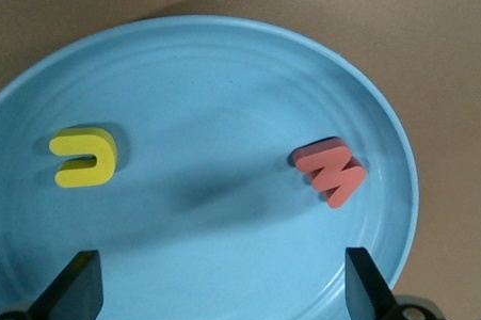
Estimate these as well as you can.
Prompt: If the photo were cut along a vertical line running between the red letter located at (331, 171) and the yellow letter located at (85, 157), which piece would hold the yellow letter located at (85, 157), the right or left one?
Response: left

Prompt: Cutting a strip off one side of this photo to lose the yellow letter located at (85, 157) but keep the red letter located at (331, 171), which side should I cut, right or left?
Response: left

